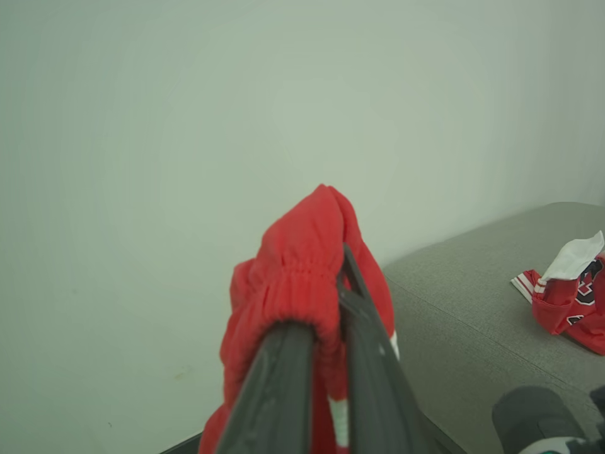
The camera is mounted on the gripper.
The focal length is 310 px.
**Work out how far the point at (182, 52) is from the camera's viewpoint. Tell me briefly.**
0.420 meters.

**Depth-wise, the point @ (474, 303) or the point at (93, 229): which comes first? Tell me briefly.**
I'd say the point at (93, 229).

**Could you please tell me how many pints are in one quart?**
There are 2 pints in one quart.

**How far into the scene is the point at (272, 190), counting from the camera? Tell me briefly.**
Looks like 0.545 meters.

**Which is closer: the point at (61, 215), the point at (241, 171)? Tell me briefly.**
The point at (61, 215) is nearer the lens.

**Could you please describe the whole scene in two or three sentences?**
A gripper's dark fingers are holding a piece of red fabric with a gathered edge in front of a plain, pale wall. To the right is a grey surface with another red and white cloth item lying on it. A dark grey, rounded object is partly visible near the bottom right corner.

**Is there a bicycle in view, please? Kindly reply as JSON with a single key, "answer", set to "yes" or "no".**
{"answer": "no"}

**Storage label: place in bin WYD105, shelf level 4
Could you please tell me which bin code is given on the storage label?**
The bin code is WYD105.

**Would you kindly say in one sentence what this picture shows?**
The picture shows a gripper holding up red fabric, with a grey surface and more red and white cloth behind it.

